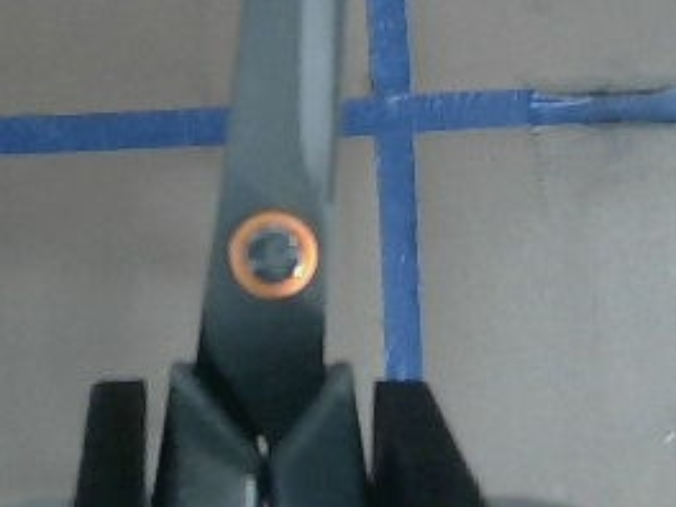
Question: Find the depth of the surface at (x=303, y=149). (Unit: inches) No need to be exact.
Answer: around 6 in

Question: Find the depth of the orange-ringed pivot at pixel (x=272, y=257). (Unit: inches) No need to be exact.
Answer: around 6 in

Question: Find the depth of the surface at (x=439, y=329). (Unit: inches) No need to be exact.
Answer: around 13 in

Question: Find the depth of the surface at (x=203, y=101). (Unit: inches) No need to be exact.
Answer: around 12 in

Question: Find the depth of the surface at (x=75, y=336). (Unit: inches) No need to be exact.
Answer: around 12 in

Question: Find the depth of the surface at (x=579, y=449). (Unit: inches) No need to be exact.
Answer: around 13 in

